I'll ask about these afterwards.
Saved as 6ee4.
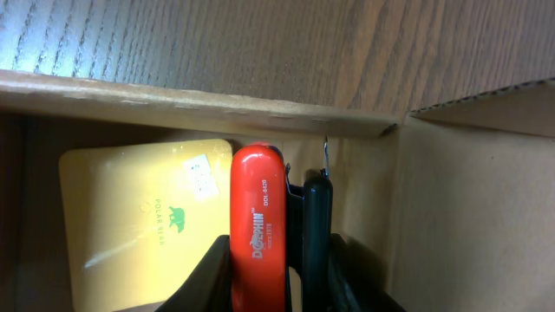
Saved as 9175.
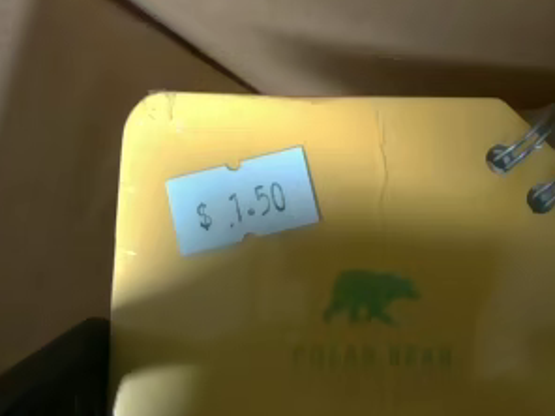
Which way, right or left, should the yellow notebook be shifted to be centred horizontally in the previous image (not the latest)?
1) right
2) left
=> 1
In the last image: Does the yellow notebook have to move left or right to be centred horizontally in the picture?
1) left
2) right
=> 1
